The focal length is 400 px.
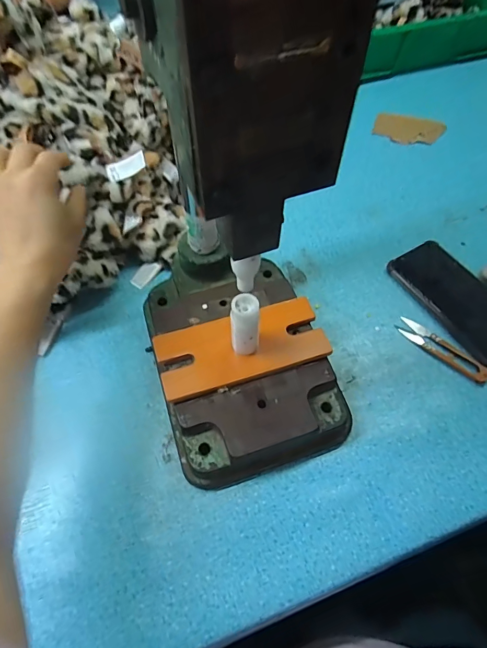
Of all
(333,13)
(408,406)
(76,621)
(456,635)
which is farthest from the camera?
(456,635)

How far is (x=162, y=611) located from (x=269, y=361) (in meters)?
0.219

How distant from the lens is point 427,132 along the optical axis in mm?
628

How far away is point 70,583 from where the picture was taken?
0.321 m

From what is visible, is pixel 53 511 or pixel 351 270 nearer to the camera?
pixel 53 511

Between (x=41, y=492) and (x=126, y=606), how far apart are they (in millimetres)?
123

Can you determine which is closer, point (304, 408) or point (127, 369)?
point (304, 408)

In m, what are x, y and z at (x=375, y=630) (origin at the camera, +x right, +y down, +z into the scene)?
(0.160, 0.372, 0.481)

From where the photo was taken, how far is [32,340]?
283 millimetres

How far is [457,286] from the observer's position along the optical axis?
467 mm

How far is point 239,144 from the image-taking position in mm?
179

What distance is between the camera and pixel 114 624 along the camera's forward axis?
30.6cm

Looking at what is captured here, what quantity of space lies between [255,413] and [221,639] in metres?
0.172

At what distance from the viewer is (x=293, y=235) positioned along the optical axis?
1.727 ft

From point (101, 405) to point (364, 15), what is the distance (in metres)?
0.371

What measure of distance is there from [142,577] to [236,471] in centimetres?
11.1

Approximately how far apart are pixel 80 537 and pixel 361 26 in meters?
0.396

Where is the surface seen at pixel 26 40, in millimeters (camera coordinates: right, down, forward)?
(-240, -314, 440)

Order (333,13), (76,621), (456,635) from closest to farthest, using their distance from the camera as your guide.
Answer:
(333,13) < (76,621) < (456,635)

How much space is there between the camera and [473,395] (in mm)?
407

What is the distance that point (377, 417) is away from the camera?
0.397 metres

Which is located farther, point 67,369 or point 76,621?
point 67,369

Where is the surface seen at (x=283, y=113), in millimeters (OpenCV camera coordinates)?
(18, -93, 174)
